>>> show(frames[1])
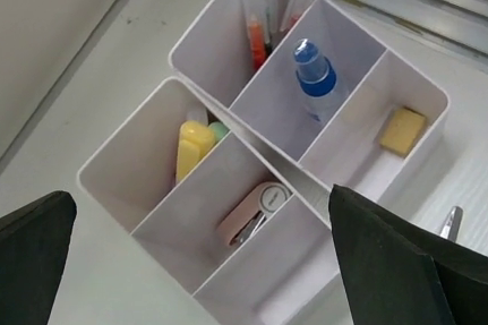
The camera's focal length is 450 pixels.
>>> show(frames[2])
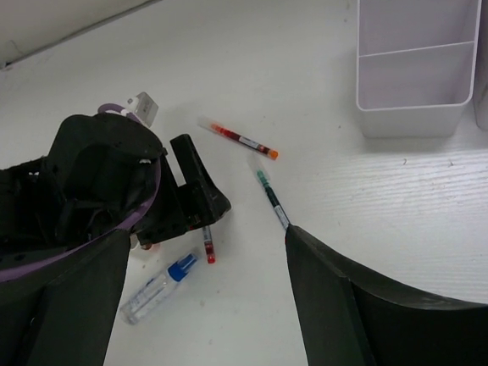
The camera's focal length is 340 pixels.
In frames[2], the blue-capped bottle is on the left.
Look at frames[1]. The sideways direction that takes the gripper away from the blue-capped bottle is left.
